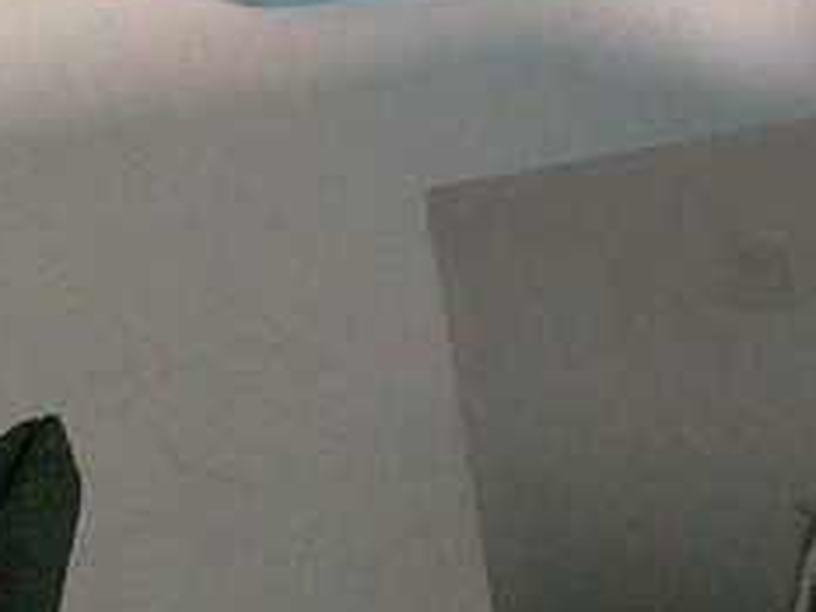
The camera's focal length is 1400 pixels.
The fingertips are 7 cm off the work surface.
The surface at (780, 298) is 8 cm above the work surface.
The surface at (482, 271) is 8 cm above the work surface.
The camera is 18 cm above the work surface.
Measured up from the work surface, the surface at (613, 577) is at 8 cm.
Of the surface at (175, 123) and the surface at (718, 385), the surface at (718, 385) is higher.
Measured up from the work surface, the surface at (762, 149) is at 8 cm.
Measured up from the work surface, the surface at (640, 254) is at 8 cm.
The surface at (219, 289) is 0 cm above the work surface.
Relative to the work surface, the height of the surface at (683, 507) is 8 cm.
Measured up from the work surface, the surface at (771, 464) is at 8 cm.
